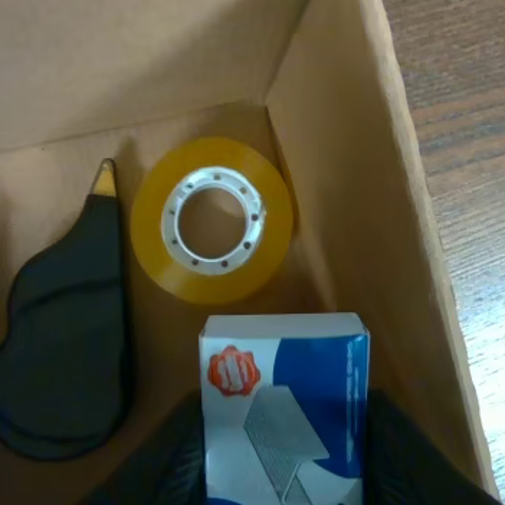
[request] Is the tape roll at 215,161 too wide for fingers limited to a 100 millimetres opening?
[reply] No.
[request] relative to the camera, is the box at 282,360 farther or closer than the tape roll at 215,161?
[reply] Closer.
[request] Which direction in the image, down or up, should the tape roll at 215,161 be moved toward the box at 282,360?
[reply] Down.
